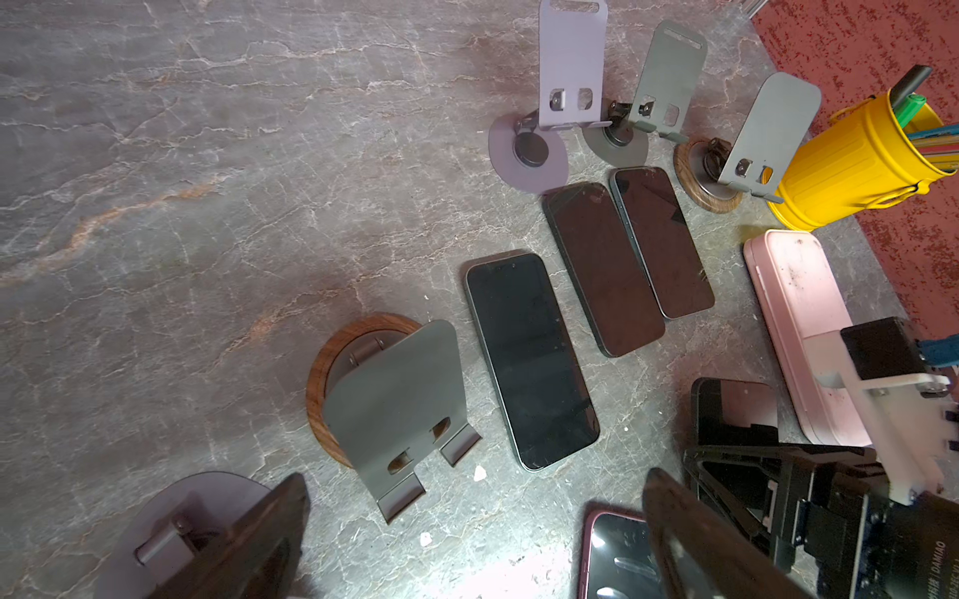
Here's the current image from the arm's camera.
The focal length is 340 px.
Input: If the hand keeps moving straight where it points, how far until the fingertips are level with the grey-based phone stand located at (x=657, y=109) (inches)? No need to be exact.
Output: 11
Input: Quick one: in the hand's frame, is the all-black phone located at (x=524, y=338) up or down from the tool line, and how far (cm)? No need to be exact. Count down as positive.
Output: +5
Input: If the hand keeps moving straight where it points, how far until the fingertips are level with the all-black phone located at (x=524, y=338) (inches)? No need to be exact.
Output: 6
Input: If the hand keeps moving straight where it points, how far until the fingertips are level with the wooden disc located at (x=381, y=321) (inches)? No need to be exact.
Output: 6
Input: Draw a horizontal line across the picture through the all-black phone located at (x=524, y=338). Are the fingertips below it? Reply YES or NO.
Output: YES
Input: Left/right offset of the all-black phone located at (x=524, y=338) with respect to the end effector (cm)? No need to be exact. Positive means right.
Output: +4
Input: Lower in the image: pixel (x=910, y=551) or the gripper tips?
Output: pixel (x=910, y=551)
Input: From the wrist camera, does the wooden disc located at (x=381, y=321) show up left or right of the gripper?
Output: left
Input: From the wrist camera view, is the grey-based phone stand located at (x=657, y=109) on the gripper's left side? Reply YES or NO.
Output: NO
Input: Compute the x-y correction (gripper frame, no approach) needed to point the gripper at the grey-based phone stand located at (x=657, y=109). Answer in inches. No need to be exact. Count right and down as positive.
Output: (+7, -4)
